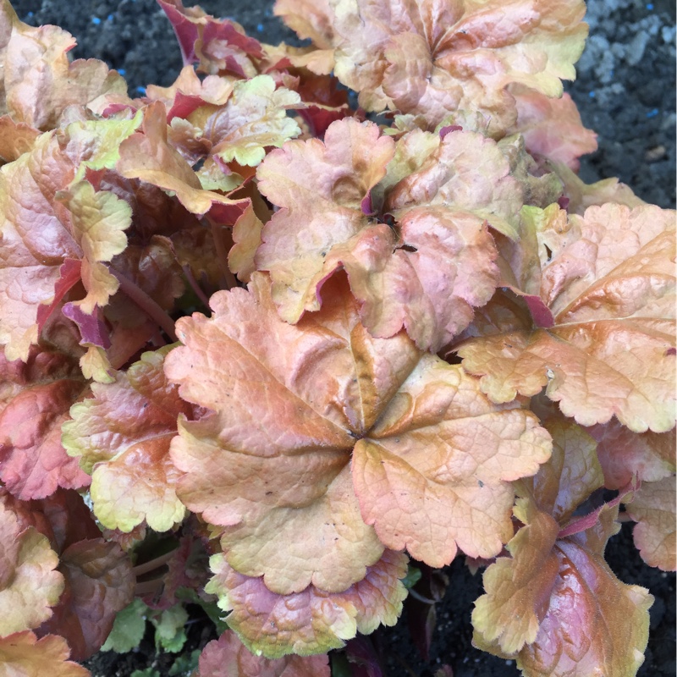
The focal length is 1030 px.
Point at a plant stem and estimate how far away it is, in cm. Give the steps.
Pixel: (145, 304)
Opposite edges: (110, 266), (178, 339)
Apparent size = √((178 − 110)² + (339 − 266)²) = 100 px
Actual size ≈ 2.7 cm
Depth = focal length × actual size / apparent size = 1030 × 2.7 / 100 = 27.8 cm
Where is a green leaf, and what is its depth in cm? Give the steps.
Pixel: (127, 628)
Opposite edges: (114, 651), (142, 602)
Apparent size = √((142 − 114)² + (651 − 602)²) = 56 px
Actual size ≈ 1.8 cm
Depth = focal length × actual size / apparent size = 1030 × 1.8 / 56 = 33.1 cm
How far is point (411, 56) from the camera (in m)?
0.30
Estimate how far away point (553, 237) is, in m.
0.27
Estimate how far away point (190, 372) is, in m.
0.24
